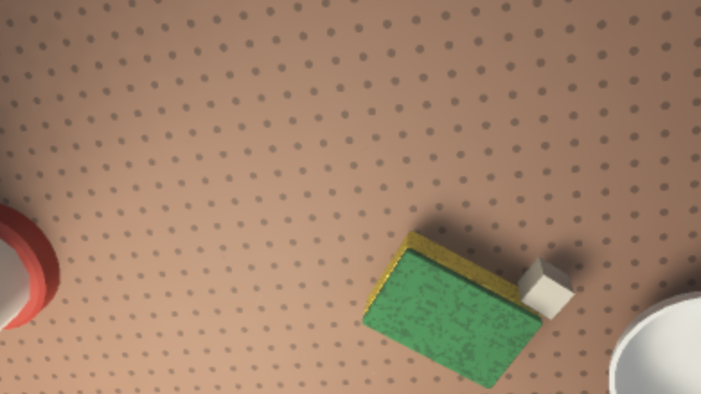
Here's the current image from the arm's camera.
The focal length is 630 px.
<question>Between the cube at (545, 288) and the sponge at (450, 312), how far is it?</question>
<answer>The estimated distance from the cube at (545, 288) to the sponge at (450, 312) is 5.6 cm.</answer>
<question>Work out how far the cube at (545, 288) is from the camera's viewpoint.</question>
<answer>The z-distance from the camera to the cube at (545, 288) is 36.1 cm.</answer>
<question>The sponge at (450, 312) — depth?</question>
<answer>Measured from the camera, the sponge at (450, 312) is 36.8 cm away.</answer>
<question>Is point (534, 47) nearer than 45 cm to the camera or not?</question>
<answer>yes</answer>
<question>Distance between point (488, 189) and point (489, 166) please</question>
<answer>The straight-line distance between point (488, 189) and point (489, 166) is 1.5 cm.</answer>
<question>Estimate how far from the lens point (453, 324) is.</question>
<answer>The z-distance from the camera to point (453, 324) is 37.2 cm.</answer>
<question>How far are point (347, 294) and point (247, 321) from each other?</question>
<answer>The distance separating point (347, 294) and point (247, 321) is roughly 7.4 cm.</answer>
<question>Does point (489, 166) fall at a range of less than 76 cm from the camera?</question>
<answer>yes</answer>
